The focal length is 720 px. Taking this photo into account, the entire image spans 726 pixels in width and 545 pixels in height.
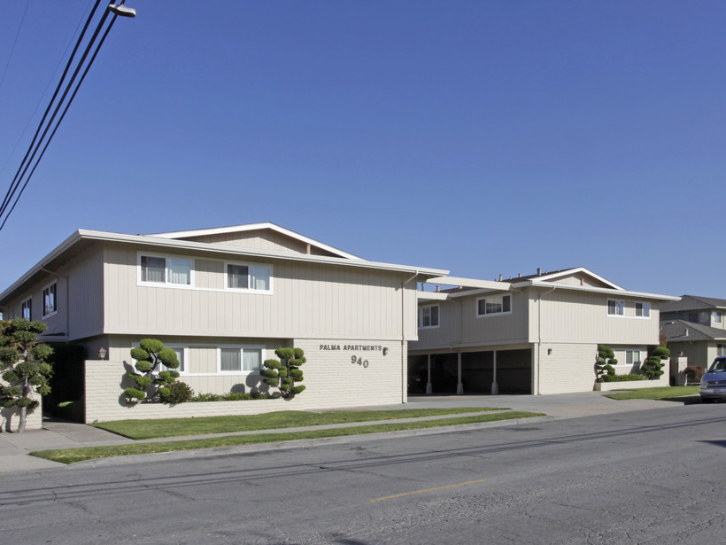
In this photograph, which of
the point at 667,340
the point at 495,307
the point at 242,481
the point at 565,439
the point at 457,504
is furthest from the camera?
the point at 667,340

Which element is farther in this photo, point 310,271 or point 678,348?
point 678,348

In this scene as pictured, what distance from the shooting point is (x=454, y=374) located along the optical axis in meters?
43.2

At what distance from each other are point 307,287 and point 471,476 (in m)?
15.3

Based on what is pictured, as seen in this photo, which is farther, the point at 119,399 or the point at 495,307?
the point at 495,307

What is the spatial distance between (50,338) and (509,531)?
2183 cm

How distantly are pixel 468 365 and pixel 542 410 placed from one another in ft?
62.4

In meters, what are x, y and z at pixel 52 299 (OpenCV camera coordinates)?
(-12.22, 1.05, 27.97)

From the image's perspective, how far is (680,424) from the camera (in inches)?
772

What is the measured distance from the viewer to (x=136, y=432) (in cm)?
1750

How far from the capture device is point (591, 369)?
1451 inches

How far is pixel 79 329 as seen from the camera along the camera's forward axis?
23696 millimetres

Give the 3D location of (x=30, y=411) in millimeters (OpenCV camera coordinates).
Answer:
(-8763, 3668, 18747)

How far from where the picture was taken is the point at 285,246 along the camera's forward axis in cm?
2605

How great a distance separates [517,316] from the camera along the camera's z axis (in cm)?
3479

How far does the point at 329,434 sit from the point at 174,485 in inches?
261

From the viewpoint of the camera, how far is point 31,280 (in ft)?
96.5

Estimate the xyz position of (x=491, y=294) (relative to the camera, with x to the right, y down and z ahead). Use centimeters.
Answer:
(643, 111, 3640)

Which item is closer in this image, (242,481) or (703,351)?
(242,481)

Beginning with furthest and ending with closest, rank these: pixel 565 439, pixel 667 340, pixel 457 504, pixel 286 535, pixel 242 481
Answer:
pixel 667 340 → pixel 565 439 → pixel 242 481 → pixel 457 504 → pixel 286 535

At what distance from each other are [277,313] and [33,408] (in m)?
8.68

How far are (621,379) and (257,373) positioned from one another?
70.4ft

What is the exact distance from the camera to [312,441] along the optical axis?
53.7ft
